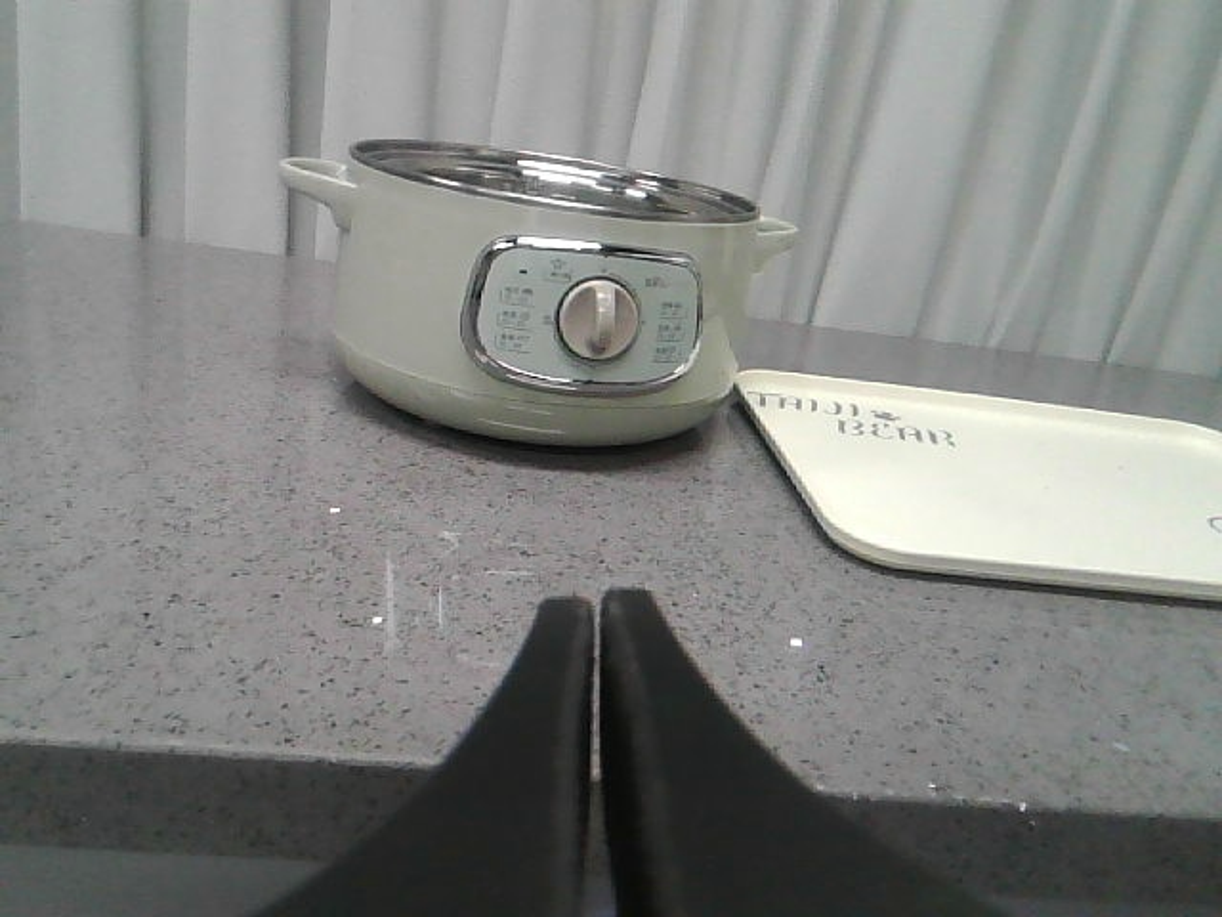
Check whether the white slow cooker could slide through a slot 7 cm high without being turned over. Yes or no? no
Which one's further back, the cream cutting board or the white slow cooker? cream cutting board
